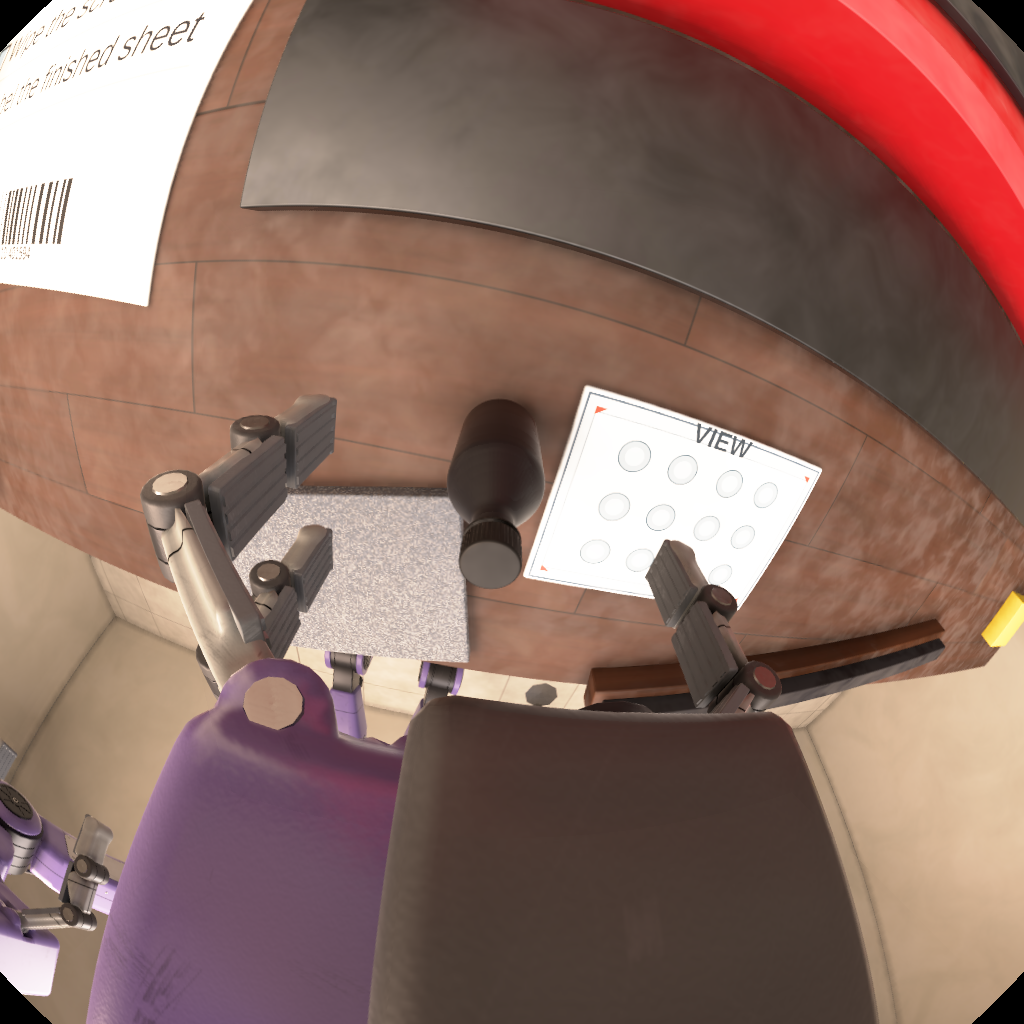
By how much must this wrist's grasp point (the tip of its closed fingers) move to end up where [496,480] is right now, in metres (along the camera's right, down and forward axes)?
(-0.002, -0.019, 0.028)

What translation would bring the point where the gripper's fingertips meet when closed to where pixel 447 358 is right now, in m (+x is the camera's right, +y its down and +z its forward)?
(-0.036, -0.102, 0.092)

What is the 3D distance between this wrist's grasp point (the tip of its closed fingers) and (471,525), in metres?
0.013

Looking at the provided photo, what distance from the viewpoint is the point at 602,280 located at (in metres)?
0.220

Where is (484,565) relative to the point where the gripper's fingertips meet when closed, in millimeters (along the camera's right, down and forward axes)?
(-6, 15, -1)

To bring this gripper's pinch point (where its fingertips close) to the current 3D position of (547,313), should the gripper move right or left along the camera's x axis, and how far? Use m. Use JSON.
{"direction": "right", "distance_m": 0.026}

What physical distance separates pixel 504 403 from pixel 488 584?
0.131 m

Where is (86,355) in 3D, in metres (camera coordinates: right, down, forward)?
(-0.392, -0.144, 0.217)

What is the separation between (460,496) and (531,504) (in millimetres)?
33

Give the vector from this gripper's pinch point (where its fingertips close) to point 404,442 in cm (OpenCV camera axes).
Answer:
(-6.9, -5.3, 12.2)

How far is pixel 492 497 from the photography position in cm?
17.7

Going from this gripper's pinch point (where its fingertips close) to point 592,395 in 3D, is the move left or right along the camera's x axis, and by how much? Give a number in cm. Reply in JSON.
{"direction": "right", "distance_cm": 5.6}

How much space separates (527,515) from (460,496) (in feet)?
0.108

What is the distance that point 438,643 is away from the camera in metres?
0.360

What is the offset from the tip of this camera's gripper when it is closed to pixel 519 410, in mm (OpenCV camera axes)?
(9, -67, 92)

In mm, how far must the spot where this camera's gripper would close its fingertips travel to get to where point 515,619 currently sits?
228

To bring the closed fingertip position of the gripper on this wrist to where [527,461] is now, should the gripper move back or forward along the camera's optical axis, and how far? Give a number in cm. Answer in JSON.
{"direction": "forward", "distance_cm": 4.0}

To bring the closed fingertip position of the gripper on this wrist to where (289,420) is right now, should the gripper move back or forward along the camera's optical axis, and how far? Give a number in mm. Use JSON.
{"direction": "back", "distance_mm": 51}

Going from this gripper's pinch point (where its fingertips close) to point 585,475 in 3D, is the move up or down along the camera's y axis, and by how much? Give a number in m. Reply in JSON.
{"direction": "up", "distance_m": 0.031}

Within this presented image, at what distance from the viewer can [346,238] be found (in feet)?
0.664
